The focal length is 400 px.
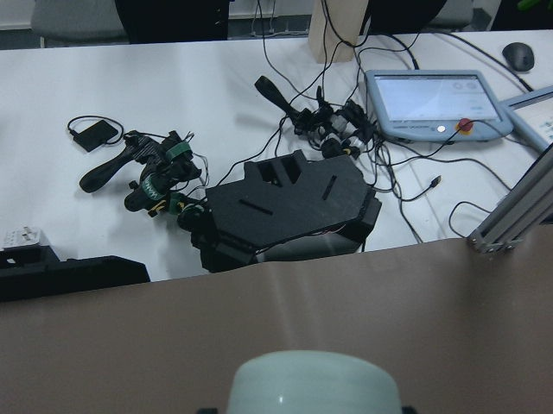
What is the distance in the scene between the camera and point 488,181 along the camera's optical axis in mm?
830

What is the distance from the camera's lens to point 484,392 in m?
0.484

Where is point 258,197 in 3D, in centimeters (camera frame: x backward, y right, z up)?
(-59.9, -2.7, 1.8)

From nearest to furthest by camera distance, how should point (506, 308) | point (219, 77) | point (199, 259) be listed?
1. point (506, 308)
2. point (199, 259)
3. point (219, 77)

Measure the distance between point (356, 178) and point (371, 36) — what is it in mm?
626

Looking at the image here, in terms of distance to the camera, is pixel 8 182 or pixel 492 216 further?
pixel 8 182

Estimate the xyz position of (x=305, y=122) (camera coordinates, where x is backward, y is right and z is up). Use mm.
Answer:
(-818, 58, 176)

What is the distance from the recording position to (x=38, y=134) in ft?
2.610

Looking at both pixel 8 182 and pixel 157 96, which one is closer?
pixel 8 182

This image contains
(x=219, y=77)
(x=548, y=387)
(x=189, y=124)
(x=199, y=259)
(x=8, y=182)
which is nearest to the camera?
(x=548, y=387)

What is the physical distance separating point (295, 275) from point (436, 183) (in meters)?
0.412

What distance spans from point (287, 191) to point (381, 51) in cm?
63.9

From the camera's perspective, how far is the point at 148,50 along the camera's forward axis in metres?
0.973

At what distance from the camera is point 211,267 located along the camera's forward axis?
59.5cm

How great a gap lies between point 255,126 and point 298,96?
0.145 meters

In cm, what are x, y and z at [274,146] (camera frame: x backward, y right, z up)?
(-83.5, -0.6, 13.2)

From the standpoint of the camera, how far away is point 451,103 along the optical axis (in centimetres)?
91.6

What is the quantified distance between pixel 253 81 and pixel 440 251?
585 mm

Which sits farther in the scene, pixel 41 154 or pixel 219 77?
pixel 219 77

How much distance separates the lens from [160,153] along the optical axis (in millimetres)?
666

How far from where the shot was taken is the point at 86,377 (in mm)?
454

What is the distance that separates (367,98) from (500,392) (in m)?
0.656

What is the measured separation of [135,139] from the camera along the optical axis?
0.685 meters
